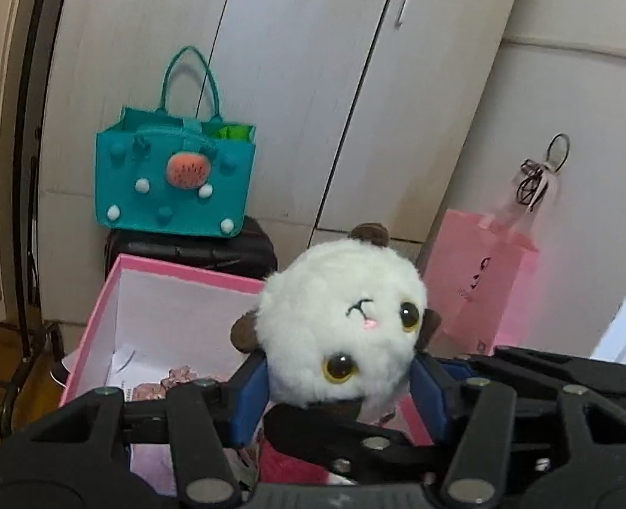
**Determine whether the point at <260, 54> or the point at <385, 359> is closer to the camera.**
The point at <385, 359>

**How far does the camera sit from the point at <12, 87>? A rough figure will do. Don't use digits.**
Eighty-eight centimetres

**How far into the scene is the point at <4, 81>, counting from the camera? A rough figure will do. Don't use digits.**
Eighty-four centimetres

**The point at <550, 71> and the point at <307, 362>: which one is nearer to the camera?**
The point at <307, 362>

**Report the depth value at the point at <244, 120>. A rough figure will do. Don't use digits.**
Ninety-seven centimetres

